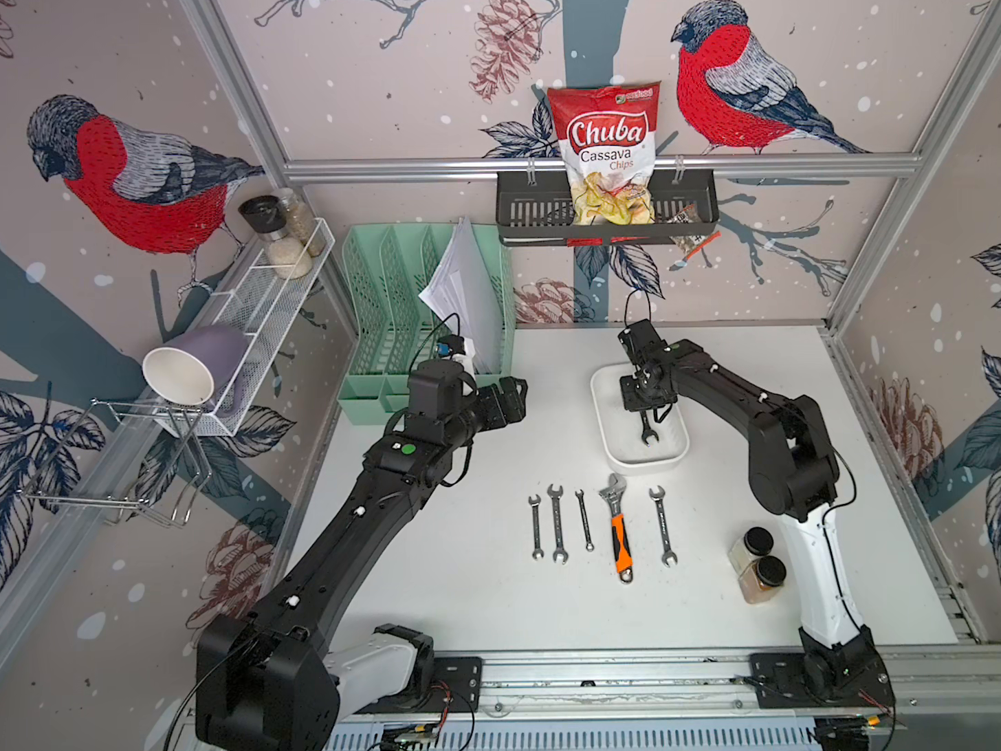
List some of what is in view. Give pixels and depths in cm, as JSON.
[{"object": "orange handled adjustable wrench", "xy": [624, 567], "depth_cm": 85.7}, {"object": "long silver wrench in box", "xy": [669, 555], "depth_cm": 87.3}, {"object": "small silver wrench", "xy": [537, 554], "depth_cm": 87.5}, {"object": "white paper stack", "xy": [464, 287], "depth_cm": 95.2}, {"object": "spice jar brown powder", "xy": [761, 579], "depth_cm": 75.5}, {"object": "green plastic file organizer", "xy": [387, 269], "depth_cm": 104.3}]
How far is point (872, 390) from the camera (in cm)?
114.0
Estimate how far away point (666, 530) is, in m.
0.899
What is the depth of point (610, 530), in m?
0.900
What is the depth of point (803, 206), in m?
1.070
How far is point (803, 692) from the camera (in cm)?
73.2
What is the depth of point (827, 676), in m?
0.656
